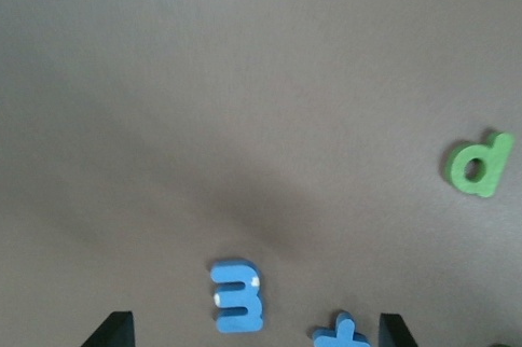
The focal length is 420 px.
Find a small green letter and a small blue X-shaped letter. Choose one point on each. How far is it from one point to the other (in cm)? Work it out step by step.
Small green letter: at (491, 157), depth ≈ 20.0 cm
Small blue X-shaped letter: at (342, 342), depth ≈ 21.6 cm
Gap across the image ≈ 11.7 cm
Depth gap = 21.6 - 20.0 = 1.6 cm
Distance = √(gap across the image² + depth gap²) = √(11.7² + 1.6²) = 11.8 cm
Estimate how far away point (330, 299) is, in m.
0.22
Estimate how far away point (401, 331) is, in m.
0.14
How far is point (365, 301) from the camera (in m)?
0.22
